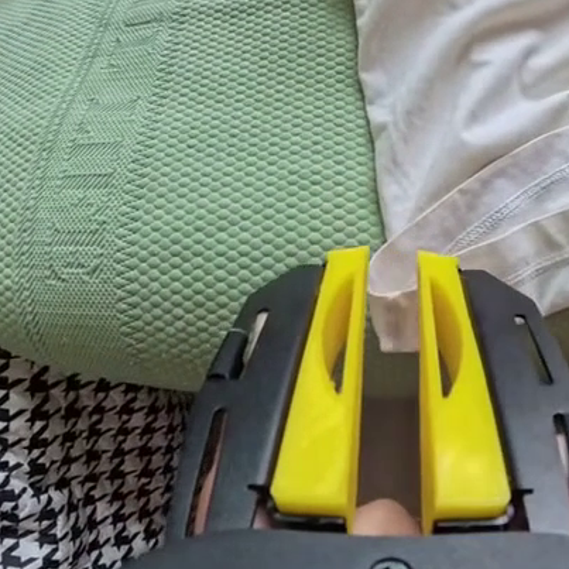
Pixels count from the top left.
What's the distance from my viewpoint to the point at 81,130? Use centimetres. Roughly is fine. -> 29
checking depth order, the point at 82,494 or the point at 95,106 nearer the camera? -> point at 95,106
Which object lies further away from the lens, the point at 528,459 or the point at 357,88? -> point at 357,88
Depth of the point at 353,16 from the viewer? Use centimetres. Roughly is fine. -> 27
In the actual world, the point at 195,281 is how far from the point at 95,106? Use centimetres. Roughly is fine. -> 18
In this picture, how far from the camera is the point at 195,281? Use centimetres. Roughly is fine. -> 26
